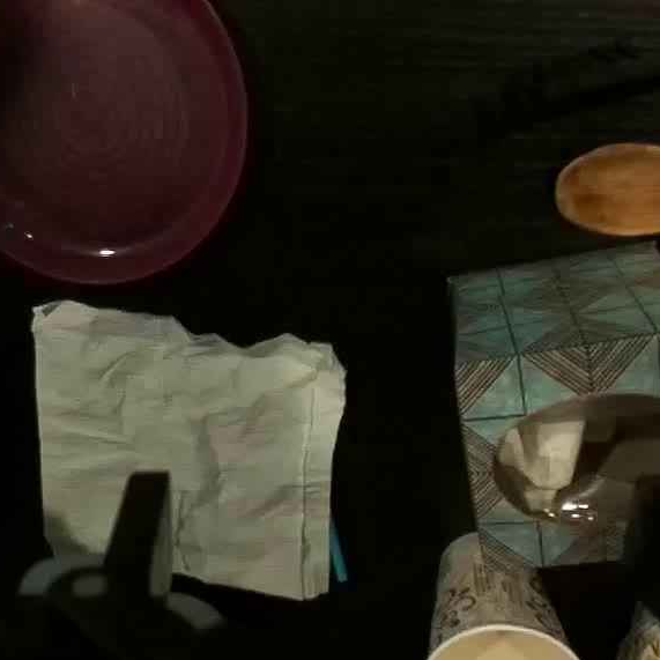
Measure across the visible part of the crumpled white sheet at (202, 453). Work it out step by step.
Actual size ≈ 19.9 cm
Edges: (39, 428), (331, 473)
Size in the image = √((331 − 39)² + (473 − 428)²) = 295 px
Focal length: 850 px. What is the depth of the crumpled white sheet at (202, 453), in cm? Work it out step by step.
Depth = focal length × actual size ÷ size in the image = 850 × 19.9 ÷ 295 = 57.3 cm
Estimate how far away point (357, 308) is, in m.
0.501
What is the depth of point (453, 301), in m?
0.449
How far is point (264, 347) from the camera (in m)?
0.518
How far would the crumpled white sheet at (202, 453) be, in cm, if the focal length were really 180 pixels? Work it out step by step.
Depth = focal length × actual size ÷ size in the image = 180 × 19.9 ÷ 295 = 12.1 cm
